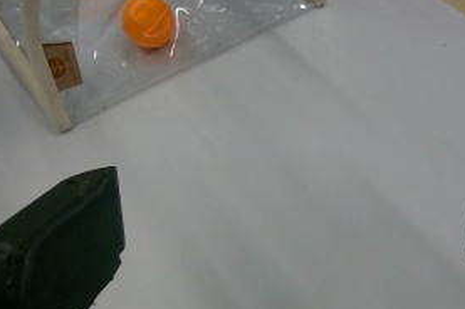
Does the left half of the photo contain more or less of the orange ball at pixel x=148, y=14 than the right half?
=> More.
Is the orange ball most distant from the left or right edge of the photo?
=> Right.
